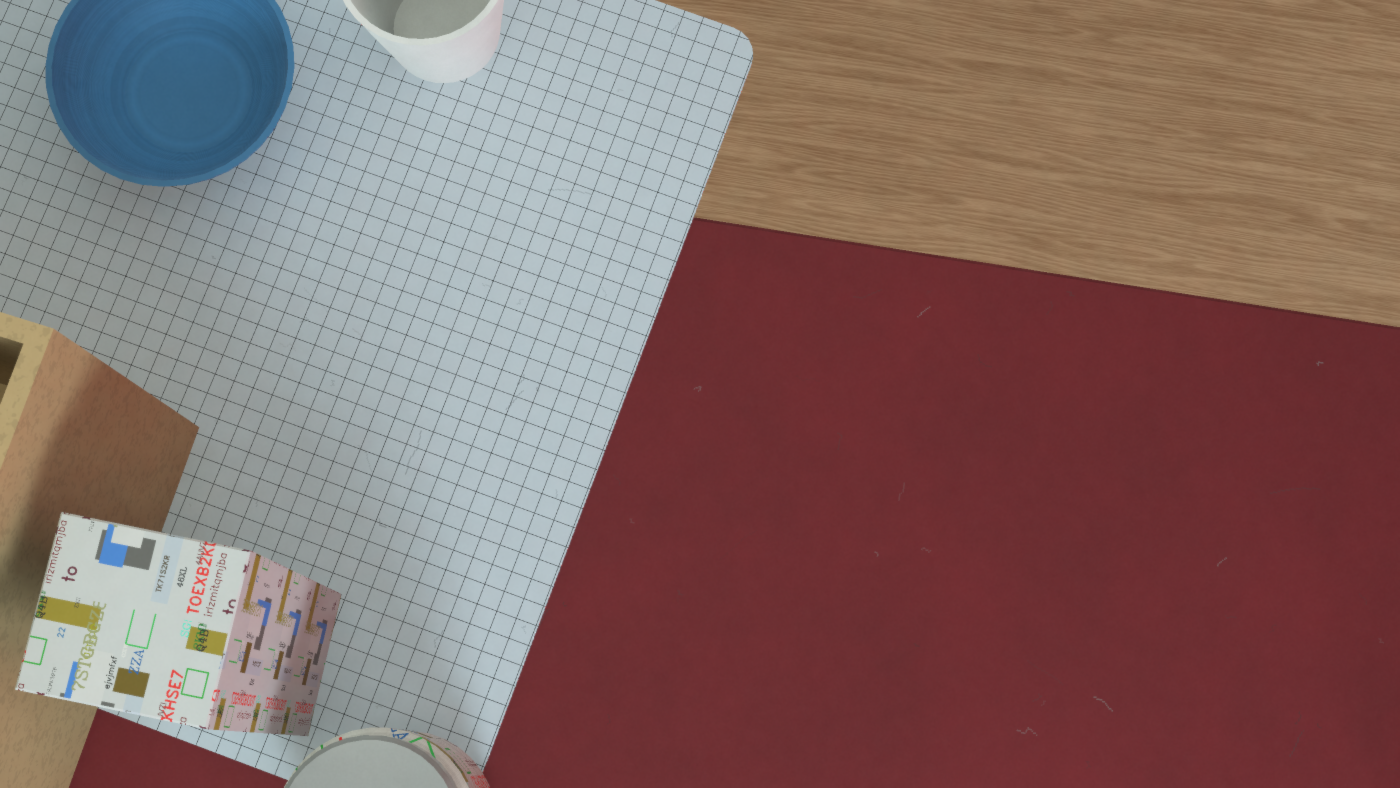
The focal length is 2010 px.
[INFO] depth diff the bowl @ x=169, y=84 - the box @ x=177, y=630 (cm): 23.9
[INFO] the spot at pixel x=189, y=675 distance to camera (cm): 73.7
[INFO] the box @ x=177, y=630–the bowl @ x=169, y=84 distance (cm): 34.4
[INFO] the spot at pixel x=223, y=31 distance from lens (cm): 98.1
